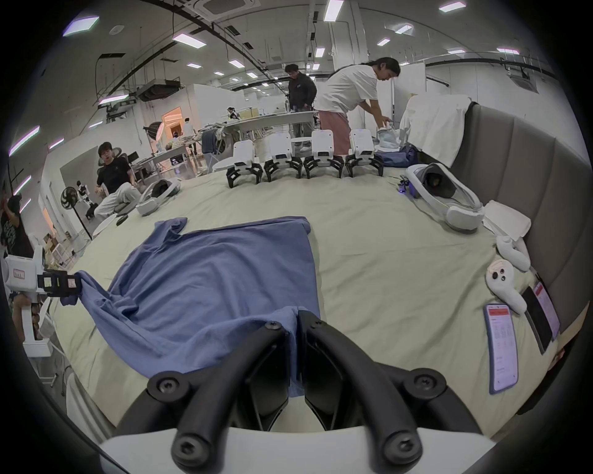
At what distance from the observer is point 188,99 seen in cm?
442.9

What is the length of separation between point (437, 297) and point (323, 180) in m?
0.533

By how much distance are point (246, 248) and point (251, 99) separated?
27.129 ft

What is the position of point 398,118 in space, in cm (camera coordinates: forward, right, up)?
(259.2, 203.8, 236.7)

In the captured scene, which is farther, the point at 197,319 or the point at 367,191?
the point at 367,191

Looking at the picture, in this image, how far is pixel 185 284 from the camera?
11.80 inches

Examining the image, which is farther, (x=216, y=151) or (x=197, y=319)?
(x=216, y=151)

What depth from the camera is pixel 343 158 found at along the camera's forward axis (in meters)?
0.668

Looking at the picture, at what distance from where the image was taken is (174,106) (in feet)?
14.569

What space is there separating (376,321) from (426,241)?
0.228 m

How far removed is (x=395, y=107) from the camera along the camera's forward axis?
2534mm

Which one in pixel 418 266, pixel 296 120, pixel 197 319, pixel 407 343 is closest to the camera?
pixel 407 343

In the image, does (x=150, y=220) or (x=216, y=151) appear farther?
(x=216, y=151)

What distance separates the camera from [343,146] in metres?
1.298

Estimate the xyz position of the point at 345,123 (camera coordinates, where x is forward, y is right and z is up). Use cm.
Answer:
(119.3, 39.5, 92.4)

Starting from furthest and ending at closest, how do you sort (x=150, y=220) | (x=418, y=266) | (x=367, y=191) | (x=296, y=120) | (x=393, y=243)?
(x=296, y=120)
(x=150, y=220)
(x=367, y=191)
(x=393, y=243)
(x=418, y=266)

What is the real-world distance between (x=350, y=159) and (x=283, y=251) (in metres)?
0.520

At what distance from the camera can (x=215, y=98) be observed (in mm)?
5236

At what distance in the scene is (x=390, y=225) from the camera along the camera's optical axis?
0.374 meters

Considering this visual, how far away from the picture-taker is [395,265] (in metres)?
0.287

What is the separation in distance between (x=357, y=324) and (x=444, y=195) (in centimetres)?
54.6

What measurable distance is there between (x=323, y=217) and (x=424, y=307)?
0.301 metres

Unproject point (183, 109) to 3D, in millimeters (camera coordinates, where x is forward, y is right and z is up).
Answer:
(4623, -4374, 4941)
